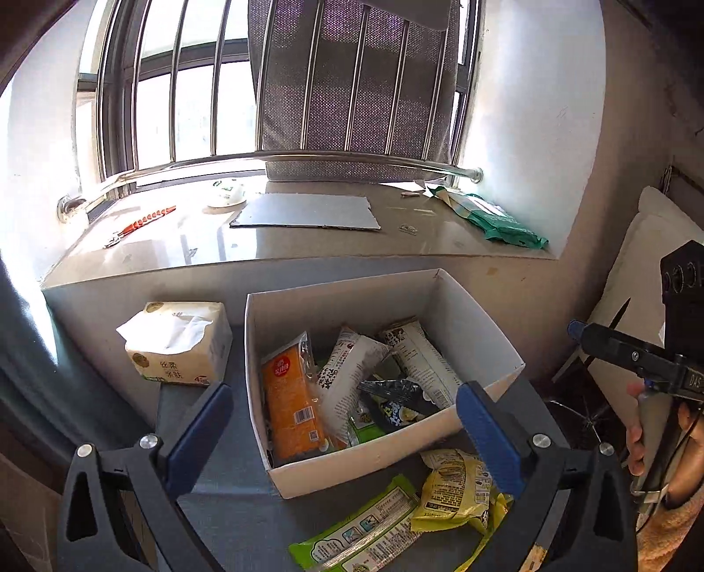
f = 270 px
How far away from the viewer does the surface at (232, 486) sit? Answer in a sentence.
The z-distance from the camera to the surface at (232, 486) is 9.0 inches.

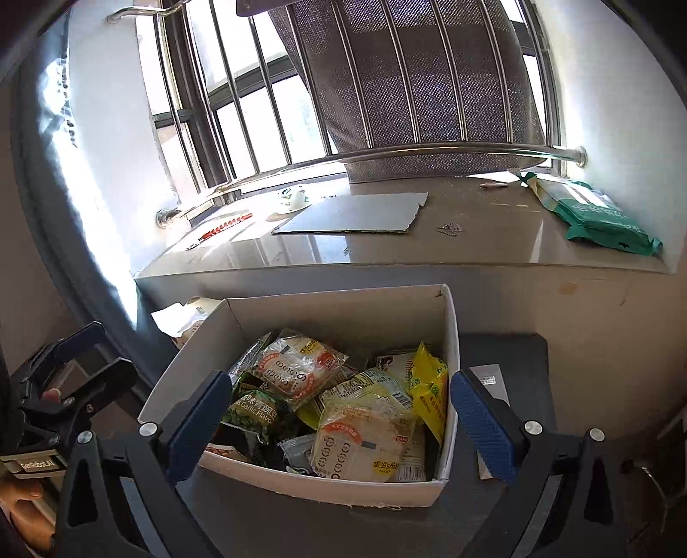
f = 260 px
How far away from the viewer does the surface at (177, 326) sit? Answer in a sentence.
The z-distance from the camera to the surface at (177, 326) is 15.3 inches.

